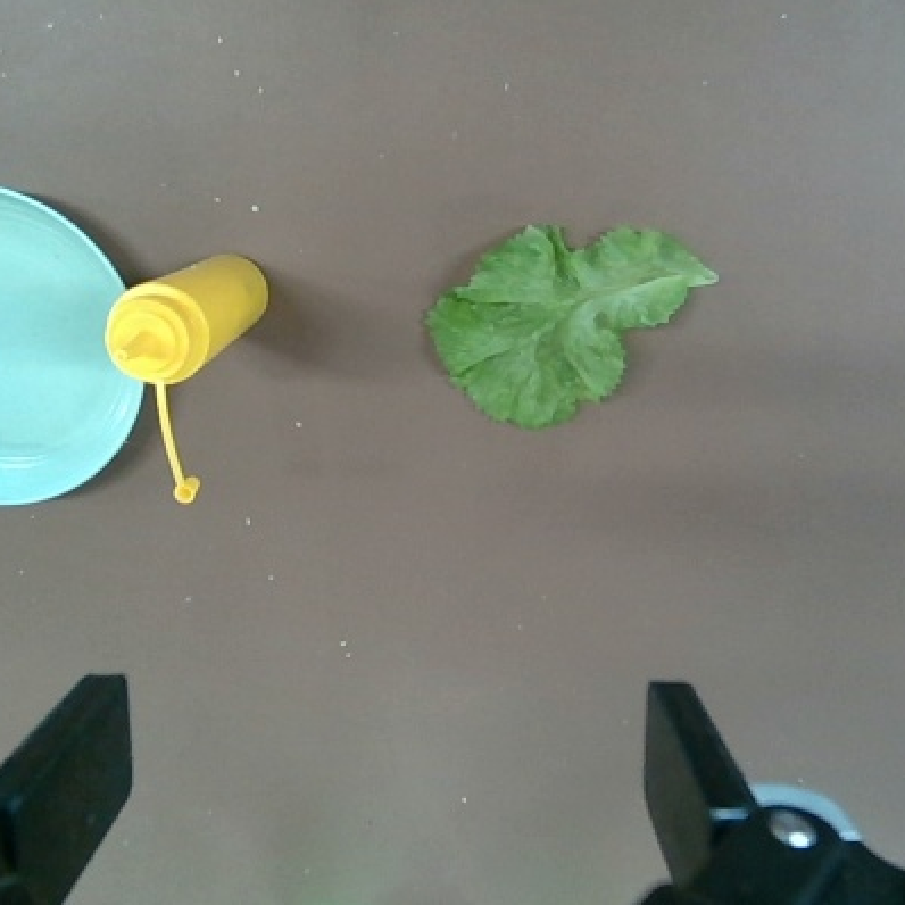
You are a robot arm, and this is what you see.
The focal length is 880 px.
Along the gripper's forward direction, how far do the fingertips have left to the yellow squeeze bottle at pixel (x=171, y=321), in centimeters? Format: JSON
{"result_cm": 23.3}
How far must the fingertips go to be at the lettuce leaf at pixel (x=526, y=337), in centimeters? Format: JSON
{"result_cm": 38.4}
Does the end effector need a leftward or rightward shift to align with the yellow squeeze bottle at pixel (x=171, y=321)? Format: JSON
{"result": "left"}
